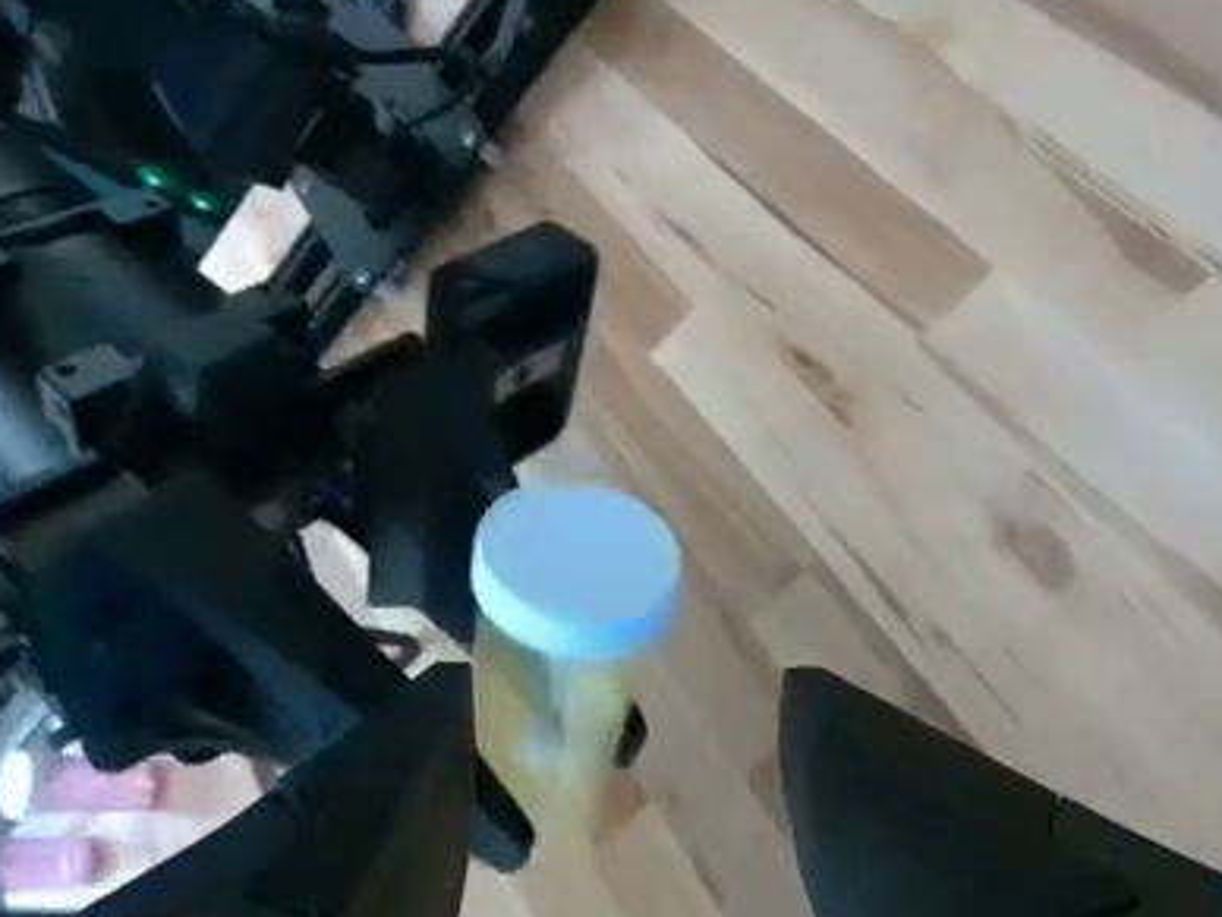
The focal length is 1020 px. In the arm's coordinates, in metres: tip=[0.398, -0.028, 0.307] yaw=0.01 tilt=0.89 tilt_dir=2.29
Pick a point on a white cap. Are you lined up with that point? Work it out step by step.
White cap: at (581, 562)
Where the gripper would land if it went straight down: (1175, 794)
Error right in the image ≈ -0.015 m
Error up in the image ≈ 0.021 m
Image right, in the arm's axes = (cos(yaw), sin(yaw)) = (cos(0.01), sin(0.01)) = (1.000, 0.010)
Image up, in the arm's axes = (-sin(yaw), cos(yaw)) = (-0.010, 1.000)
Move = error right × image right + error up × image up = -0.015 × (1.000, 0.010) + 0.021 × (-0.010, 1.000) = (-0.015, 0.021) m
Goal = tip + move = (0.398, -0.028) + (-0.015, 0.021) = (0.383, -0.007) m
Length of the move = √((-0.015)² + 0.021²) = 0.026 m
Lined up (within 0.02 m)? 0.026 ≥ 0.02, so no
